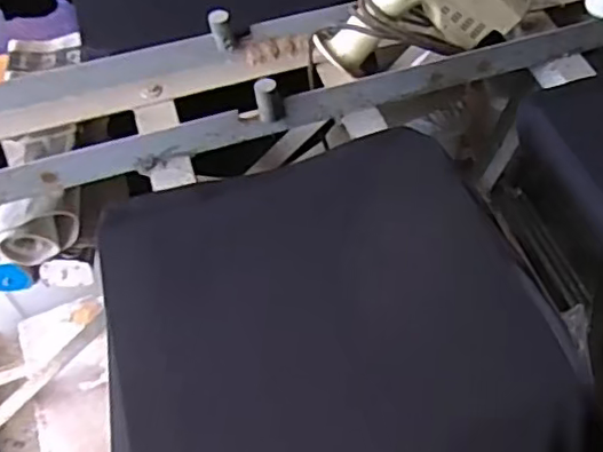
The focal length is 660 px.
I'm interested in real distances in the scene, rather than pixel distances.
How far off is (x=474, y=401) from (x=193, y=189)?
1.350 ft

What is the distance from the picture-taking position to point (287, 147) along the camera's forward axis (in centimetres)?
100.1

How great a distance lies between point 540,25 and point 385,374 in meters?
0.62

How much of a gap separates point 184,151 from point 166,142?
0.02 m

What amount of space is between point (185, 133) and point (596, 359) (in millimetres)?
962

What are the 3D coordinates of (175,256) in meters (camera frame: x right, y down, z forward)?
(-0.125, 0.033, 0.713)

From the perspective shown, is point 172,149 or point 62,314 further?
point 62,314

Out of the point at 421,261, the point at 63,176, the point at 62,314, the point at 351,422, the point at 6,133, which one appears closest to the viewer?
the point at 351,422

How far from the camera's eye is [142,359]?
2.128 ft

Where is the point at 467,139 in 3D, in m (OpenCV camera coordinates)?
(0.467, -0.243, 1.806)

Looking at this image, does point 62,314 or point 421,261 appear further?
point 62,314

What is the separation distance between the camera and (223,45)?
3.034 feet

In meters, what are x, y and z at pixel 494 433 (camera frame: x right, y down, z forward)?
(0.173, 0.185, 0.563)

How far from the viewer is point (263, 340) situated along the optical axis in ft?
2.04

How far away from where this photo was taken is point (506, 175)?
1590 mm

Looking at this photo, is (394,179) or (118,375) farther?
(394,179)

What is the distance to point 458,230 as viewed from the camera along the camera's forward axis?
665mm

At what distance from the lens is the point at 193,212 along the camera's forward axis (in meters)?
0.76

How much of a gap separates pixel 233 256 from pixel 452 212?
0.23m

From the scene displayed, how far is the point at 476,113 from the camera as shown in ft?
5.47

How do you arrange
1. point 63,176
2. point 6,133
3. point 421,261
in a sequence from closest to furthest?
1. point 421,261
2. point 63,176
3. point 6,133

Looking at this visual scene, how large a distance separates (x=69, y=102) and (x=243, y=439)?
552 mm

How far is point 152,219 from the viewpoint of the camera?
767 mm
